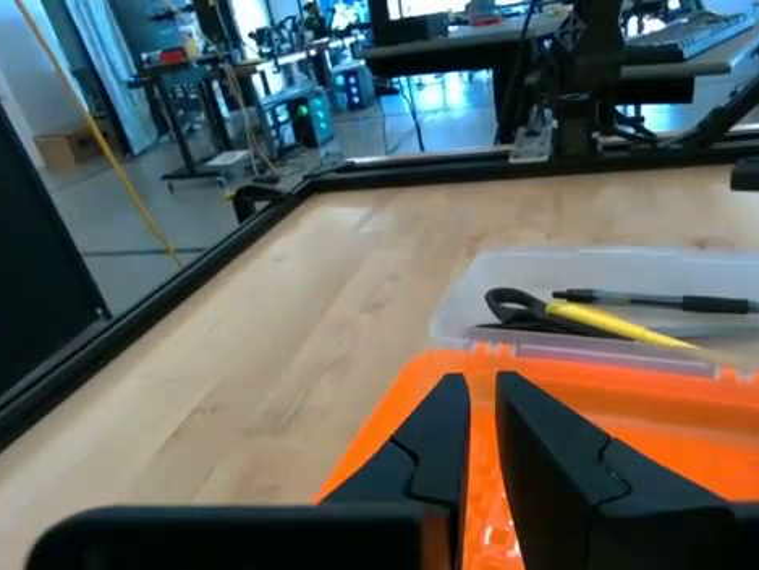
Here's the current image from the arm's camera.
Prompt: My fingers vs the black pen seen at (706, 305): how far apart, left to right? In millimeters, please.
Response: right: 176

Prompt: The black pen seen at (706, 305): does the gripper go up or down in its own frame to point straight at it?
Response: down

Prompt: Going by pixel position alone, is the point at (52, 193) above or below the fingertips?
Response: above

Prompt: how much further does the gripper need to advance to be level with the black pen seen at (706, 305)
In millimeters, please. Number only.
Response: 233

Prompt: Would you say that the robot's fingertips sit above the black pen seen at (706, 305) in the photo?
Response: no

